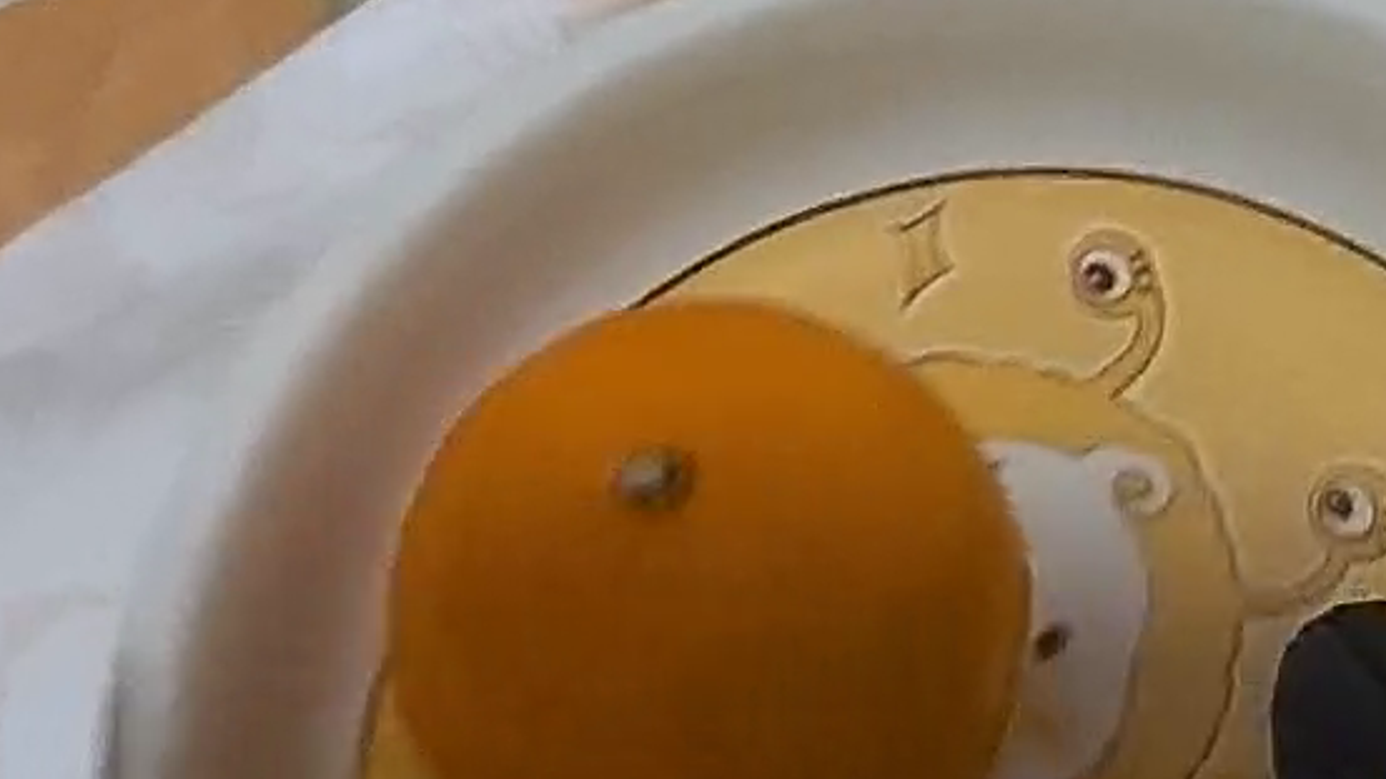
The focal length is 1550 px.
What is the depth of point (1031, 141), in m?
0.185
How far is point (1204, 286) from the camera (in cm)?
18.3
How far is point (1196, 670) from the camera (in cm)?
15.9
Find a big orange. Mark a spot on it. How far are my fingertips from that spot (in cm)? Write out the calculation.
Where the fingertips would meet: at (624, 565), depth ≈ 13.1 cm
Big orange: at (705, 577), depth ≈ 11.7 cm
Forward = object depth - fingertip depth = 11.7 - 13.1 = -1.4 cm
Right of the fingertips ≈ 0.6 cm
Down from the fingertips ≈ -0.3 cm
Distance = √(forward² + right² + down²) = √((-1.4)² + 0.6² + (-0.3)²) = 1.6 cm
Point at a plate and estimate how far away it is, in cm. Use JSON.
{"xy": [1051, 159], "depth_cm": 18.7}
